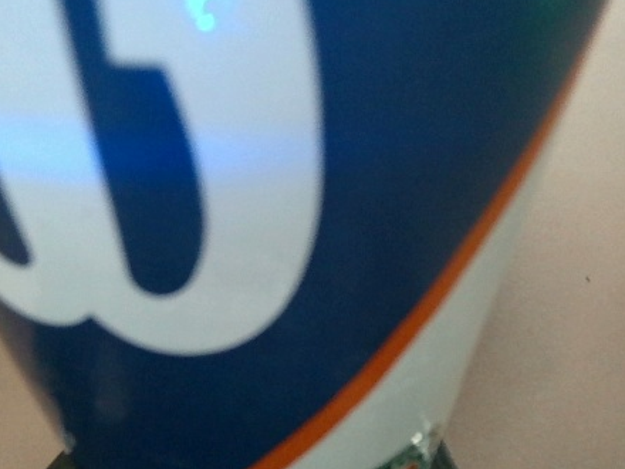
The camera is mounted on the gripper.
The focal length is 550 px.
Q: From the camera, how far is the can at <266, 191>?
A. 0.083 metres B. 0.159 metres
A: A
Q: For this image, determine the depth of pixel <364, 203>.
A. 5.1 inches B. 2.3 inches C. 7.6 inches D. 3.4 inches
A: D
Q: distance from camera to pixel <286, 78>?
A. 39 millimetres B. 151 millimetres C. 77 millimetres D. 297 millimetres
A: C
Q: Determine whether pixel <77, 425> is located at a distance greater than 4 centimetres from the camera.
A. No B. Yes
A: B
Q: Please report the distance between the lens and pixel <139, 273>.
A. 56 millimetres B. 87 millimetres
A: B
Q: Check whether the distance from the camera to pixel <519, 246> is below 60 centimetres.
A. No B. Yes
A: B
